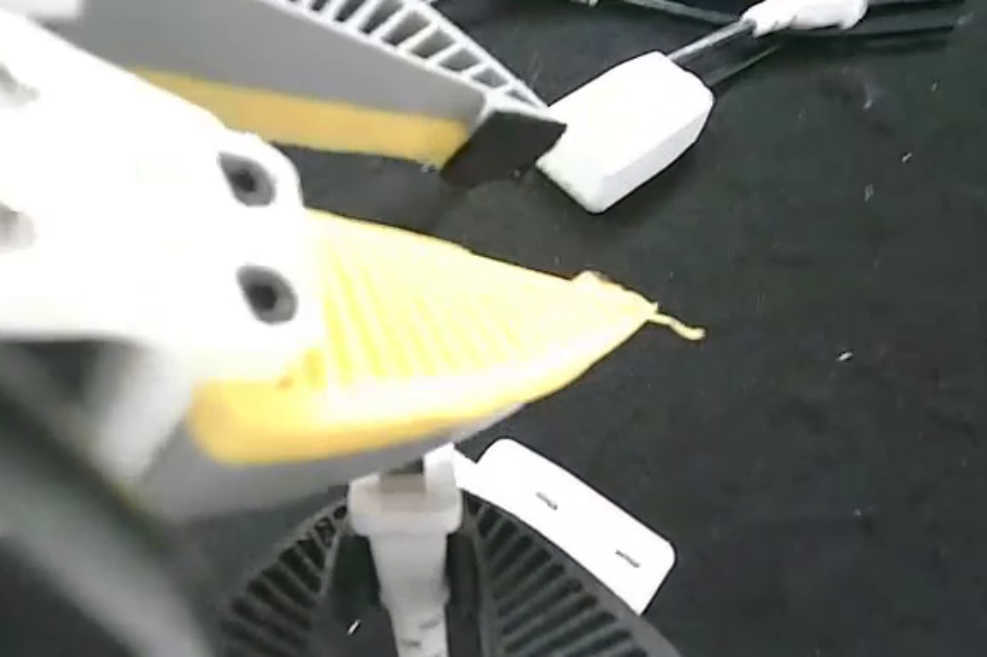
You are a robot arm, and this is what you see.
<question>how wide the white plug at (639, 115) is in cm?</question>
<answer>around 3.3 centimeters</answer>
